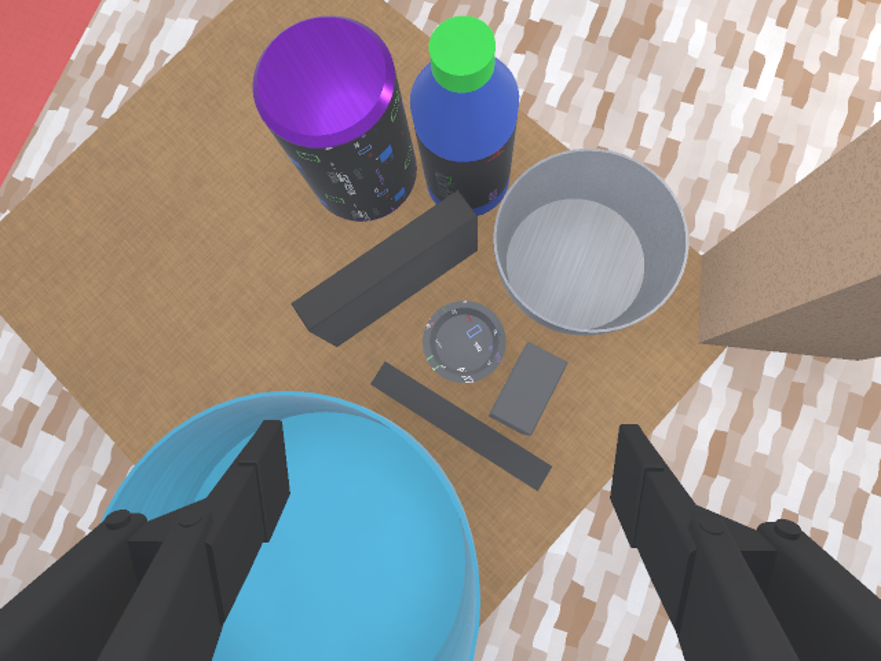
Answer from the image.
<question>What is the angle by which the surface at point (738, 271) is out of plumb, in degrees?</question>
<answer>about 0 degrees</answer>
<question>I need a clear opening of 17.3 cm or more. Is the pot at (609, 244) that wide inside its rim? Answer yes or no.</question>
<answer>no</answer>
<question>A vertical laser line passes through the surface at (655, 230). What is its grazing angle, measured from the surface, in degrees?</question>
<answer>about 12 degrees</answer>
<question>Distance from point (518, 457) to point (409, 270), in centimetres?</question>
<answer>about 12.8 cm</answer>
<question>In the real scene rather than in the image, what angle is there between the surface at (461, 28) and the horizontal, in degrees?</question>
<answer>about 0 degrees</answer>
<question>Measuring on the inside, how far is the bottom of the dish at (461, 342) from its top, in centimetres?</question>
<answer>about 0.6 cm</answer>
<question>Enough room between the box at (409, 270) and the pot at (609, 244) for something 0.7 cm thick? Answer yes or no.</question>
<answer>yes</answer>
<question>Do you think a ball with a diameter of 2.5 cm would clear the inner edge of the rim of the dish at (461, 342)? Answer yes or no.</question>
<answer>yes</answer>
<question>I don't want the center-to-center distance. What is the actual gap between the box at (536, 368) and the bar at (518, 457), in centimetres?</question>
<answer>about 0.5 cm</answer>
